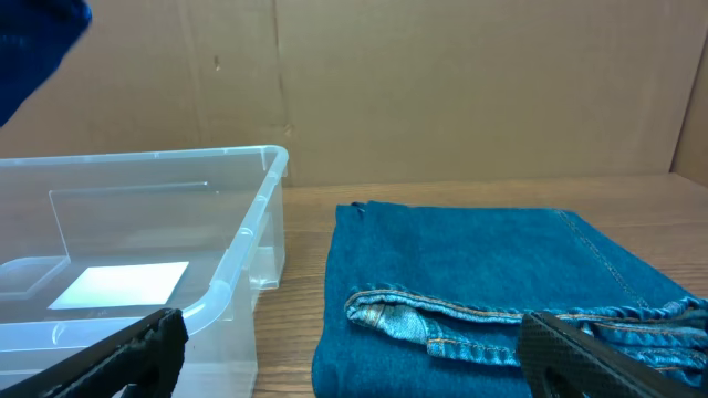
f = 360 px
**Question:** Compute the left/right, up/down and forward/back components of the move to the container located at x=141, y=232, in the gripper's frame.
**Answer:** left 26.5 cm, down 15.4 cm, forward 31.4 cm

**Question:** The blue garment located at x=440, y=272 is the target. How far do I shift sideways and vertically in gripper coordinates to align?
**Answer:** right 8.2 cm, down 12.9 cm

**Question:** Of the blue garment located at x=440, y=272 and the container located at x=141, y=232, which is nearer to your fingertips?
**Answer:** the blue garment

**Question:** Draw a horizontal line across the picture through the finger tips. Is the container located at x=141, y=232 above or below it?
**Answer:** above

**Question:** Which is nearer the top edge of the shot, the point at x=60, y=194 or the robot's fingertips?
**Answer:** the point at x=60, y=194

